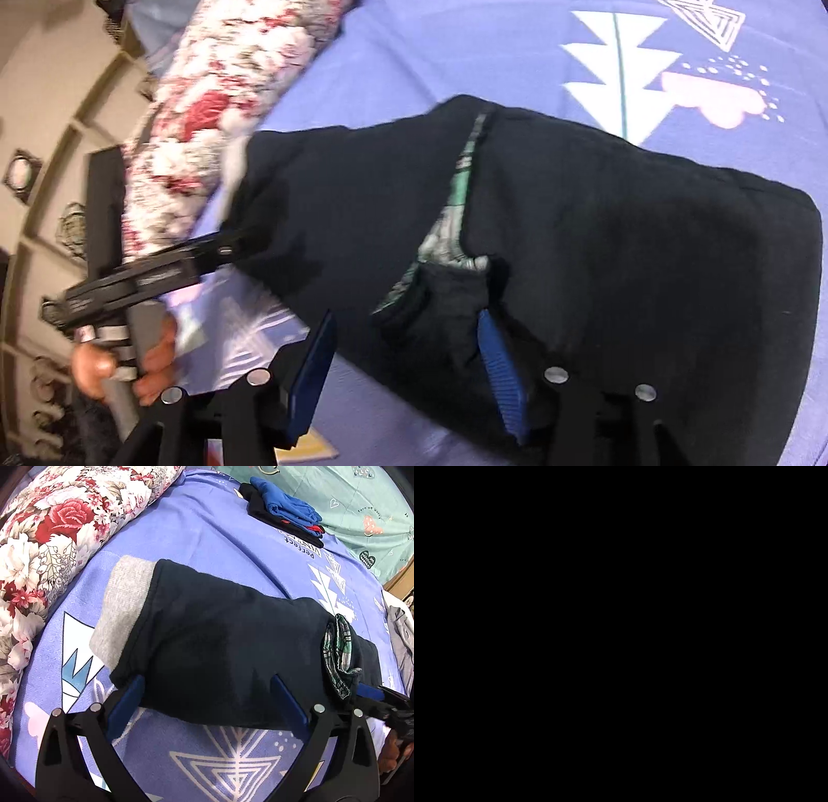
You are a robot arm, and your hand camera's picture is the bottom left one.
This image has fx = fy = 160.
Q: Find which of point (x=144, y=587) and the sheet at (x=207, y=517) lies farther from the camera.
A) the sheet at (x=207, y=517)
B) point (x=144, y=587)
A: A
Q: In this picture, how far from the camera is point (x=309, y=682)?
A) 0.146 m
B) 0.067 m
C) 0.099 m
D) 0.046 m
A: A
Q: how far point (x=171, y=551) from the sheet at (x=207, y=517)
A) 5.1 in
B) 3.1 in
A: A
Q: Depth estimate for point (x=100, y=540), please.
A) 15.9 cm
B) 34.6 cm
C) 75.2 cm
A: A
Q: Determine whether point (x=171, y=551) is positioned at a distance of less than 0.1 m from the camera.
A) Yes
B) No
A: B
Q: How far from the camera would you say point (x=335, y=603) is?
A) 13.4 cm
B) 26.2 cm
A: B
